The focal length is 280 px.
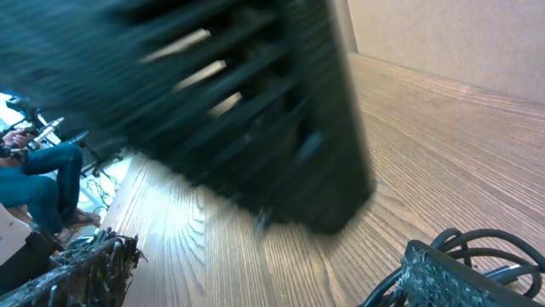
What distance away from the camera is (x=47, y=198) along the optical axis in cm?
153.6

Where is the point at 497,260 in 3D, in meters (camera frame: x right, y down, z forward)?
(0.212, 0.101, 0.256)

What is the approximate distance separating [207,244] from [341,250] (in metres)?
0.212

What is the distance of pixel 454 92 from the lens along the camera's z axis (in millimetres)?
502

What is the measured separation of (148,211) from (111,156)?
3.343 m

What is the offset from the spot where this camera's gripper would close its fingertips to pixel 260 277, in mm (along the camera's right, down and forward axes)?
(-13, 122, 252)

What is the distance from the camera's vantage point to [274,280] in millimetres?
334

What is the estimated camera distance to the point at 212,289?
0.359 m

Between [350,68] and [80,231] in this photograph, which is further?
[80,231]

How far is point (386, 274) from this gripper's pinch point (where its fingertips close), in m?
0.248

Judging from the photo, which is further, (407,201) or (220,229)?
(220,229)

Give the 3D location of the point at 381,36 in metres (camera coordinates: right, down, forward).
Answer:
(0.290, -0.303, 0.719)

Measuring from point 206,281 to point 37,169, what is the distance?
1.897m

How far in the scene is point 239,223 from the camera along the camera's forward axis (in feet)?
1.455

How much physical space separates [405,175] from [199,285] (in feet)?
1.060

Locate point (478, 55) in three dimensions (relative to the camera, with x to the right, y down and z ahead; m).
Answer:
(0.353, -0.165, 0.464)

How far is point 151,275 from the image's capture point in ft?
1.402

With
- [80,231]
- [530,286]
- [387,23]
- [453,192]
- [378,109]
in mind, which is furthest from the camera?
[80,231]

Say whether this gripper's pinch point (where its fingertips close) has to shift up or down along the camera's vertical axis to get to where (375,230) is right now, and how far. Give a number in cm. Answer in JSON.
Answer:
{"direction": "down", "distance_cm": 6.0}

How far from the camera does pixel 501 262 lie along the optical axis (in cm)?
25.4

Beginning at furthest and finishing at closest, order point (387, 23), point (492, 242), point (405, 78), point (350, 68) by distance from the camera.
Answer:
point (350, 68) > point (387, 23) > point (405, 78) > point (492, 242)

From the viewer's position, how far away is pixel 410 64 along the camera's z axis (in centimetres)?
64.5

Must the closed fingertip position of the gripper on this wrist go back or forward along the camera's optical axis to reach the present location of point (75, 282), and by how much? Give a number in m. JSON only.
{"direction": "back", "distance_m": 0.029}

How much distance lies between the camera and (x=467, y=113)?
44.3 cm

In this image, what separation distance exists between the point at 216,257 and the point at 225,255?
0.54 inches

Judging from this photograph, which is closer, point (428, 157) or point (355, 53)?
point (428, 157)

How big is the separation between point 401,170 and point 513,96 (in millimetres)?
227
